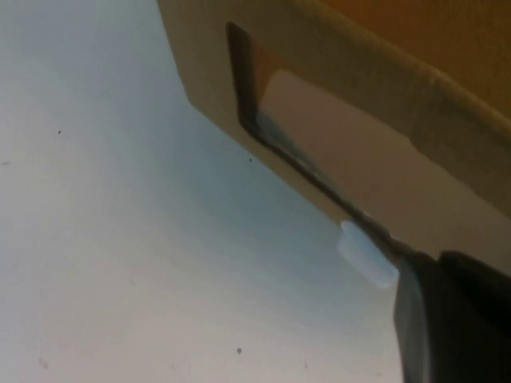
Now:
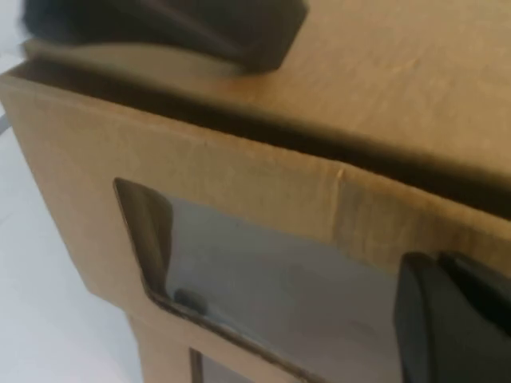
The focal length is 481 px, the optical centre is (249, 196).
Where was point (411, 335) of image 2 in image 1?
on the gripper
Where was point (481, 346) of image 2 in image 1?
on the gripper
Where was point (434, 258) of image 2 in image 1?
on the gripper
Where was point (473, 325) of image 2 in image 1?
on the gripper
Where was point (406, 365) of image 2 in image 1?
on the gripper
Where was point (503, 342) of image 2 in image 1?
on the gripper
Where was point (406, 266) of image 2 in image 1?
on the gripper
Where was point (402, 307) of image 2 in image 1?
on the gripper
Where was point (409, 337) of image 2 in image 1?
on the gripper
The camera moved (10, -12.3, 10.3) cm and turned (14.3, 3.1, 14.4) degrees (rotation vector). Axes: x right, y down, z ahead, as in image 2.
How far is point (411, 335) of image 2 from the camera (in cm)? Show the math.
Match in image 1: it moves with the camera, so can't triangulate
Depth by eye ~ 10.0 cm
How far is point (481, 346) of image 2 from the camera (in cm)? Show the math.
Match in image 1: it moves with the camera, so can't triangulate
Depth by eye ~ 6.5 cm
